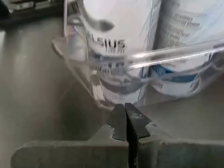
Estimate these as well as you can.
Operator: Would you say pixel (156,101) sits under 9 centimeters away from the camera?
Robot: no
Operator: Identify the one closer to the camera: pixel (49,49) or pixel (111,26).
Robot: pixel (111,26)
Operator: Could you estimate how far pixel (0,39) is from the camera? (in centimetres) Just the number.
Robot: 32.0
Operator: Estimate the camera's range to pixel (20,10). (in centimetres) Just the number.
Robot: 31.7
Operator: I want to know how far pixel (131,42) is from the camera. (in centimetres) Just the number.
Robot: 10.5
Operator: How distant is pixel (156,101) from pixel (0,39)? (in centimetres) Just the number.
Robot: 35.0
